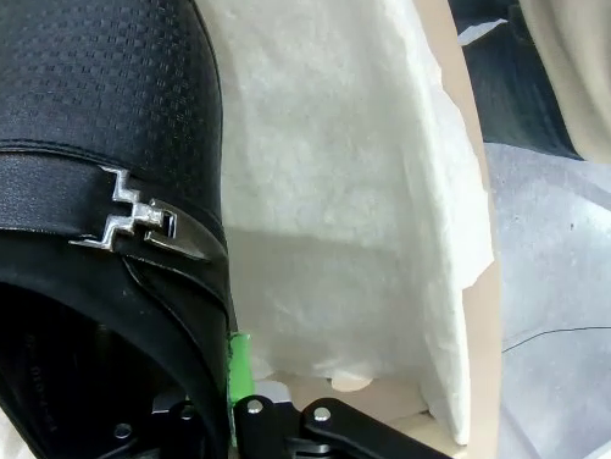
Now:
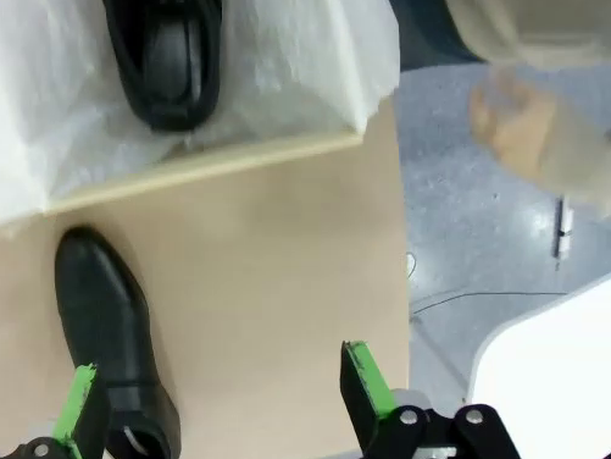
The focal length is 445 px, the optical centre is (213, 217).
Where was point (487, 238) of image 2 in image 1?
[564, 272]
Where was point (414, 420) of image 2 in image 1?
on the gripper
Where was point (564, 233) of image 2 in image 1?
out of view
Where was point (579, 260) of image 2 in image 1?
out of view
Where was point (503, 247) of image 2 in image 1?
[581, 279]
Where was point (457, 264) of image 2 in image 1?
[535, 302]
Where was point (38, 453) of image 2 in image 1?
on the gripper
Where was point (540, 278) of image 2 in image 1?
out of view
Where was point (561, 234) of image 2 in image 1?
out of view
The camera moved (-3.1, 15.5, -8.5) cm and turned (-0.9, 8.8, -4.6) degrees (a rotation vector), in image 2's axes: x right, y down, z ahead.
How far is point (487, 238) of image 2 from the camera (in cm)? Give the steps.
Same point in image 1: (564, 272)
Lens distortion: too large to triangulate
Estimated depth ≈ 125.8 cm
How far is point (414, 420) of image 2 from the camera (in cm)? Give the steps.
Same point in image 1: it moves with the camera, so can't triangulate
Estimated depth ≈ 9.0 cm
